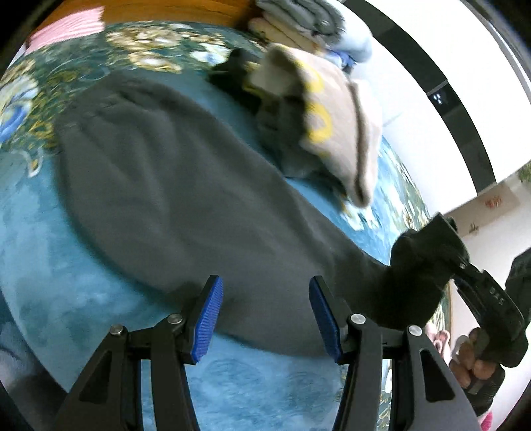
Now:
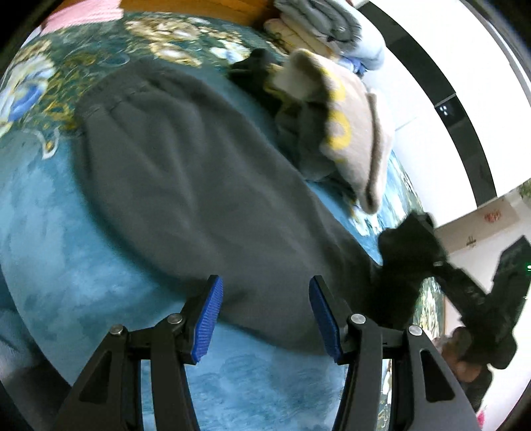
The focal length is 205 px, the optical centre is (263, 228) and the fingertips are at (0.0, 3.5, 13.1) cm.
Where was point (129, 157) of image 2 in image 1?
[103, 170]
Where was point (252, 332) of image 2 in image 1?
[238, 337]
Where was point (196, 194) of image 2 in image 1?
[167, 200]
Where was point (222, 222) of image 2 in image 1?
[195, 225]
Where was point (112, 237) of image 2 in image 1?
[91, 248]
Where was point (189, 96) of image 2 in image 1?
[159, 104]
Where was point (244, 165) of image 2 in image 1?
[218, 167]
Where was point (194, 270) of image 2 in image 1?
[166, 276]
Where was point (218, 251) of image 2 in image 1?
[191, 256]
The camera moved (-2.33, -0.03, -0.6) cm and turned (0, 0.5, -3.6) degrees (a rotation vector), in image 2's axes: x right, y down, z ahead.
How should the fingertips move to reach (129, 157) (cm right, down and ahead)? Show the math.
In image 1: (103, 170)
Lens distortion: too large to triangulate
Depth ≈ 12.5 cm
Right of the camera ≈ -10.3 cm
Down from the camera ≈ -5.4 cm
From the fingertips = (right, down, depth) - fingertips = (-10.3, -5.4, 12.5) - (0.0, 3.5, 13.1) = (-10.3, -8.9, -0.6) cm
Would closing now pinch that exact spot? no
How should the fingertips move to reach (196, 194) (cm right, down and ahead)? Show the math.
In image 1: (167, 200)
Lens distortion: too large to triangulate
Depth ≈ 15.8 cm
Right of the camera ≈ -5.5 cm
Down from the camera ≈ -2.7 cm
From the fingertips = (right, down, depth) - fingertips = (-5.5, -2.7, 15.8) - (0.0, 3.5, 13.1) = (-5.5, -6.2, 2.7) cm
Would closing now pinch that exact spot? no
